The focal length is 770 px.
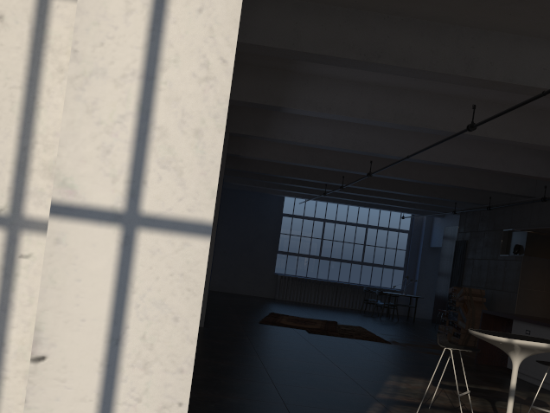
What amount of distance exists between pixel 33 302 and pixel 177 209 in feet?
1.55

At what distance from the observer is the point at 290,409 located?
22.8ft

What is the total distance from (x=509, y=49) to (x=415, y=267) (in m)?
19.6

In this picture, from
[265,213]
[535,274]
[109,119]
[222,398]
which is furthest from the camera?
[265,213]

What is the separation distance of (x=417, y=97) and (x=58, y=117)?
30.8 feet

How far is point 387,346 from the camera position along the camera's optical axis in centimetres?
1445

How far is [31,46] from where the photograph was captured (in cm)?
203

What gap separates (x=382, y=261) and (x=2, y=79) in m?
25.7

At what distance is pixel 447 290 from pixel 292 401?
17.5 m

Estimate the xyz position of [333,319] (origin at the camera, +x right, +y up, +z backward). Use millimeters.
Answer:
(1520, -2951, -19833)

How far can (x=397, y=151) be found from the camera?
45.5ft

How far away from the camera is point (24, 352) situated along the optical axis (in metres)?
1.99

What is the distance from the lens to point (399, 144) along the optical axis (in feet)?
45.5

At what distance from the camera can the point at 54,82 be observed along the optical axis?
203 centimetres

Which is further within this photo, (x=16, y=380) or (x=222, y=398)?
(x=222, y=398)

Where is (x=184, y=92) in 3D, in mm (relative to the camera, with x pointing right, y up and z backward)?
(-227, 284, -1931)

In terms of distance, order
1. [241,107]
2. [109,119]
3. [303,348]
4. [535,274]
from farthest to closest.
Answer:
[535,274]
[241,107]
[303,348]
[109,119]

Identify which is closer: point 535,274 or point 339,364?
point 339,364

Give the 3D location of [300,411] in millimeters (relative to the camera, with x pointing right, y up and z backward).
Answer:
(237, -1884, -6936)

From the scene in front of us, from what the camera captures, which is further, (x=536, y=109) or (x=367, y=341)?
(x=367, y=341)

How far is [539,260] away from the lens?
54.2 feet

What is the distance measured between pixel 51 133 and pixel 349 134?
1197 centimetres

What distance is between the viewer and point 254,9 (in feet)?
25.7
